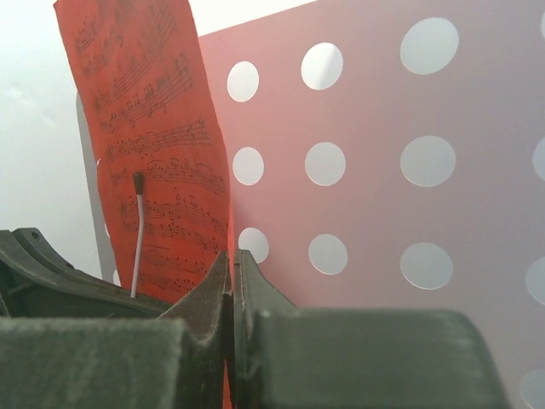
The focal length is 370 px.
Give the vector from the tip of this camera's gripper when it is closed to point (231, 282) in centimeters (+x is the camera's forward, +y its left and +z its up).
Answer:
(-4.4, -0.3, -0.2)

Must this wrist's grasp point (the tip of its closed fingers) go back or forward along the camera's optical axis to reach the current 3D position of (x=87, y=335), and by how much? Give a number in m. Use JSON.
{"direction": "back", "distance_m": 0.117}

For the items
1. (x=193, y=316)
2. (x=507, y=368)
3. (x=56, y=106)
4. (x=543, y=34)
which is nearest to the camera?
(x=193, y=316)

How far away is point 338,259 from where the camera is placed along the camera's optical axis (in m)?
0.174

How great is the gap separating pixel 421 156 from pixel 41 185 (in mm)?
649

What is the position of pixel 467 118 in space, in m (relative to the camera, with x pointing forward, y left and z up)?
(0.139, -0.070, 0.031)

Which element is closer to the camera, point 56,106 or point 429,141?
point 429,141

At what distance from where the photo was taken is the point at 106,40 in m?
0.156

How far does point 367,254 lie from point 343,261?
12mm

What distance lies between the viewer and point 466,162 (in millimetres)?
141

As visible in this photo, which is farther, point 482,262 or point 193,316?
point 482,262

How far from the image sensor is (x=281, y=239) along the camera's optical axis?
18.9 centimetres

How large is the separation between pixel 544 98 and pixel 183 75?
0.123 meters

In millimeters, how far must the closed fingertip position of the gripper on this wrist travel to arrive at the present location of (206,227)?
24

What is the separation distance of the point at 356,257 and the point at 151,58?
0.121m

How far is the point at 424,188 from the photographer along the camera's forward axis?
0.150 m

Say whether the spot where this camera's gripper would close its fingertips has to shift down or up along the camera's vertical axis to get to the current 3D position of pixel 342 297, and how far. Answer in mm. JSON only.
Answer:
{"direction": "down", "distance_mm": 23}

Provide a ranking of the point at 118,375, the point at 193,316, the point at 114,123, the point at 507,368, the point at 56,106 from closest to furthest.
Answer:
1. the point at 118,375
2. the point at 193,316
3. the point at 507,368
4. the point at 114,123
5. the point at 56,106

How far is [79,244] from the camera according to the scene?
25.44 inches

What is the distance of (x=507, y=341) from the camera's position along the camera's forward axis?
144 millimetres

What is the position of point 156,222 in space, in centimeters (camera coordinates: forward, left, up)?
(18.8, 6.1, -1.0)

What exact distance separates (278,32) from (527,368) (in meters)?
0.168

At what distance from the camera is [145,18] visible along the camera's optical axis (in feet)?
0.451

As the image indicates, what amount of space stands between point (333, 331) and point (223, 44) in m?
0.182

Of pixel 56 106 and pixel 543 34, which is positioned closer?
pixel 543 34

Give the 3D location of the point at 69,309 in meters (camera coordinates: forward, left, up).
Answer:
(0.204, 0.118, -0.061)

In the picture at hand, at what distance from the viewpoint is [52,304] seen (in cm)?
20.1
